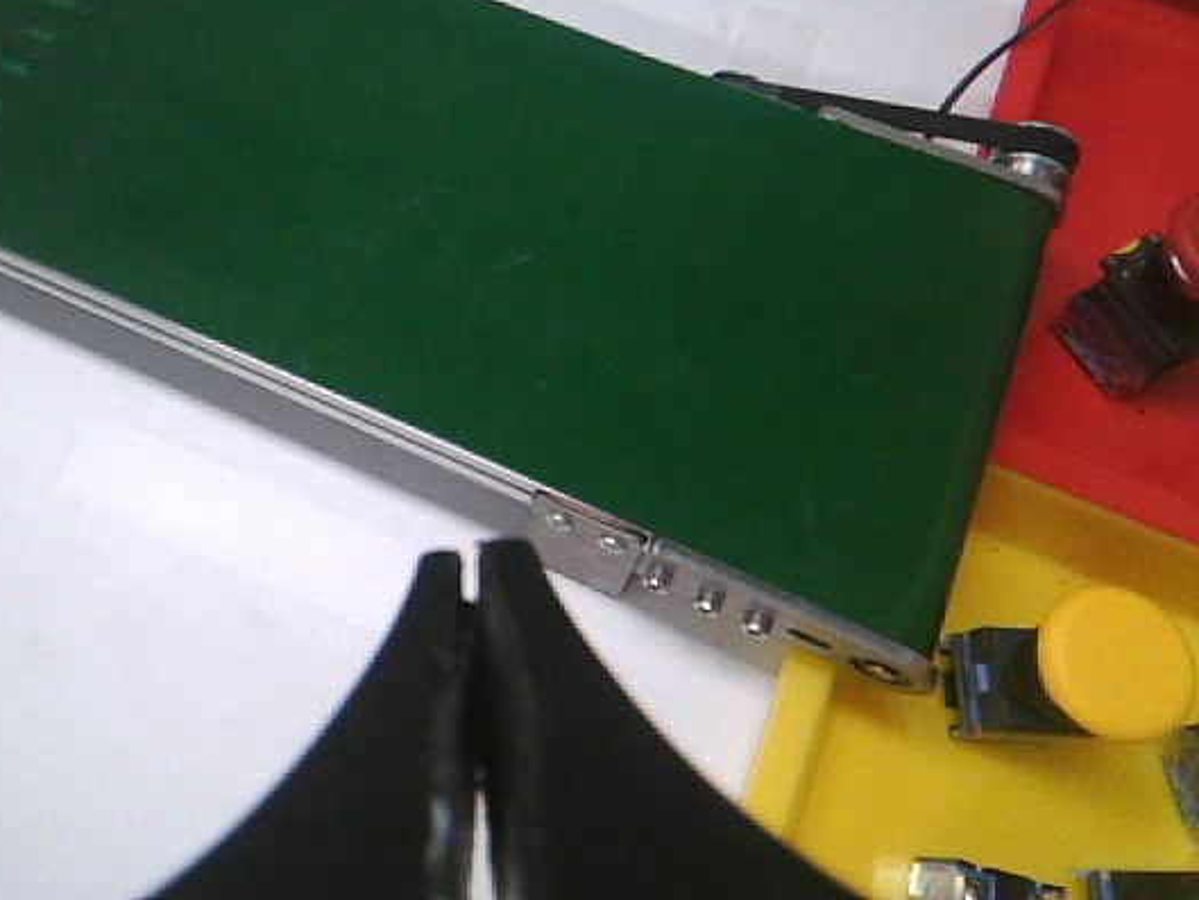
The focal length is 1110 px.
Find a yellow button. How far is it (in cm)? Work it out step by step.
Pixel: (1116, 663)
Edge pixels: (1117, 588), (1117, 737)
Span in pixels = 737 - 588 = 149 px
Real span ~ 3.6 cm
Depth = focal length * real span / span in pixels = 1110 * 3.6 / 149 = 26.8 cm
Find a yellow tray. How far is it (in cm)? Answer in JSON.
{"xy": [864, 780], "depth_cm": 33.6}
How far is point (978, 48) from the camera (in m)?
0.449
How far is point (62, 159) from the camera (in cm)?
34.9
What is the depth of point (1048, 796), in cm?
33.4
